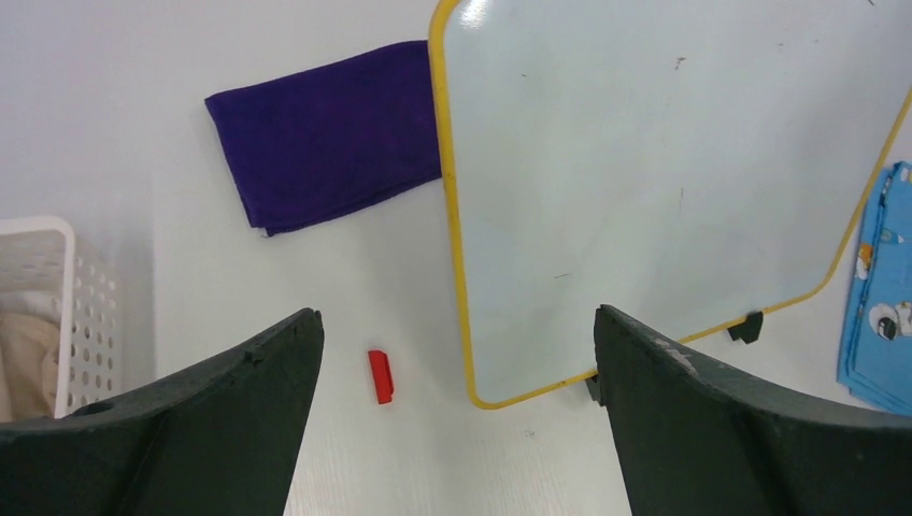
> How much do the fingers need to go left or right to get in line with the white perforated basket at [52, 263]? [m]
0.281 to the left
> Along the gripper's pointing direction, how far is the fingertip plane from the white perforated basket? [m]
0.121
